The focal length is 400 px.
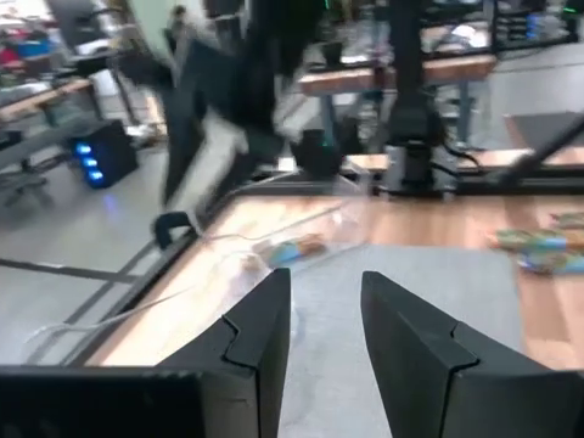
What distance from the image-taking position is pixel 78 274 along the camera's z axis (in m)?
2.227

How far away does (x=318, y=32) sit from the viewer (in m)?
0.302

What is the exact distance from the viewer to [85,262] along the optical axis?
7.635 feet

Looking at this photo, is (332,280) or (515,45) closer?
(332,280)

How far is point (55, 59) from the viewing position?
3460 millimetres

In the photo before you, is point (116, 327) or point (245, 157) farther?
point (116, 327)

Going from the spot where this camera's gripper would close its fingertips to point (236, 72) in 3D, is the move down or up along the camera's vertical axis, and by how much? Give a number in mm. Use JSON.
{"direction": "up", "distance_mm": 119}

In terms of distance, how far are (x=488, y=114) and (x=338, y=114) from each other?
197.3 cm

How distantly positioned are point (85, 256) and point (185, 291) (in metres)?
2.119

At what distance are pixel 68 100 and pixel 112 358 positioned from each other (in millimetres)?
3597

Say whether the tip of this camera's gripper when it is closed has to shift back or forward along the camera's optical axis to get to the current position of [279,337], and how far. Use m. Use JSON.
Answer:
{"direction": "back", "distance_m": 0.031}

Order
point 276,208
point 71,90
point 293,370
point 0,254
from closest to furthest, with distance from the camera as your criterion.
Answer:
1. point 293,370
2. point 276,208
3. point 0,254
4. point 71,90

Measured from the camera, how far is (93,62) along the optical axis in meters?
3.514

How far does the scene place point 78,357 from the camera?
489 mm

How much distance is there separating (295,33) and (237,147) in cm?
9.3

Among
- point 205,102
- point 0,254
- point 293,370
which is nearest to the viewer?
point 205,102

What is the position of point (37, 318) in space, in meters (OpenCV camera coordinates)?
(-1.272, 0.495, 1.955)

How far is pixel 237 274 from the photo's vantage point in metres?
0.601

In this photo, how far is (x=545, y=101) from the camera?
3.204 meters

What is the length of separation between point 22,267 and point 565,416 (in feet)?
9.656

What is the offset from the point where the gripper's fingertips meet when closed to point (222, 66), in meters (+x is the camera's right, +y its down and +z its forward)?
(-0.058, -0.123, 0.156)

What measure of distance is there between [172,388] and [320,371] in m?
0.414

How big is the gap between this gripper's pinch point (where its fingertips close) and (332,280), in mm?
445

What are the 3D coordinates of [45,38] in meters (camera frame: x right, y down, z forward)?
(-2.248, -1.648, 3.589)

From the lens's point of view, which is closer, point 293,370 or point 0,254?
point 293,370

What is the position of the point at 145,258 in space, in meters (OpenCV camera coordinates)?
(-0.837, 0.226, 2.251)

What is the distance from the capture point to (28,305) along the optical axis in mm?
2060
